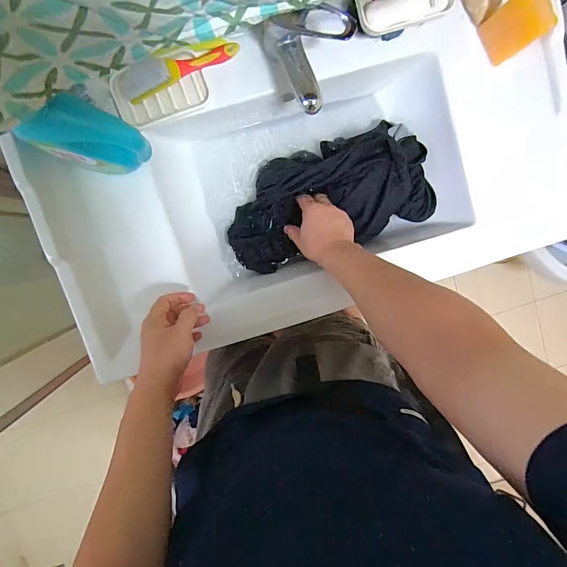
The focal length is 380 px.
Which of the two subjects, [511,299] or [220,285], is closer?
[220,285]

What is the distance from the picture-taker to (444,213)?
66.0cm

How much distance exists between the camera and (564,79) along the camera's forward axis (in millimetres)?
566

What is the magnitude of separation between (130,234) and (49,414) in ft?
4.20

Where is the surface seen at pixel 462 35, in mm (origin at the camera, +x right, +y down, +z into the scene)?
(271, -376, 575)

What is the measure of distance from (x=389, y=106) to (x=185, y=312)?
50.1 centimetres

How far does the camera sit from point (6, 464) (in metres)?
1.42

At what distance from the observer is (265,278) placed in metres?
0.69

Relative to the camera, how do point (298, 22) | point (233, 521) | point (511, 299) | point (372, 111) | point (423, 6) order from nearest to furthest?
1. point (233, 521)
2. point (298, 22)
3. point (423, 6)
4. point (372, 111)
5. point (511, 299)

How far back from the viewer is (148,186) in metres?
0.58

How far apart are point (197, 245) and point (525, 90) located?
576 mm

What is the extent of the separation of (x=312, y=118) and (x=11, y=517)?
176.1 centimetres

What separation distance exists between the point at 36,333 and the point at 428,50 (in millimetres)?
1631

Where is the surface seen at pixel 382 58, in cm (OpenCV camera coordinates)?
(15.4, -35.1, 59.1)

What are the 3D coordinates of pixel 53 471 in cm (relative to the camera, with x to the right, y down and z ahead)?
(-91.6, 74.6, 154.4)

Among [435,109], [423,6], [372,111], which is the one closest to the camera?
[423,6]

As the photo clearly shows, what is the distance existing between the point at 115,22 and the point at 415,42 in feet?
1.64

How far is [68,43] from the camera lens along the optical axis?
10.02 inches

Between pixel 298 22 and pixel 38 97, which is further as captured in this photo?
pixel 298 22

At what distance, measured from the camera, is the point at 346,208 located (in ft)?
2.09

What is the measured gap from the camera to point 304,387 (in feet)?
1.74

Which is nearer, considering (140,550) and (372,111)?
(140,550)

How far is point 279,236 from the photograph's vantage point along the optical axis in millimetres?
678
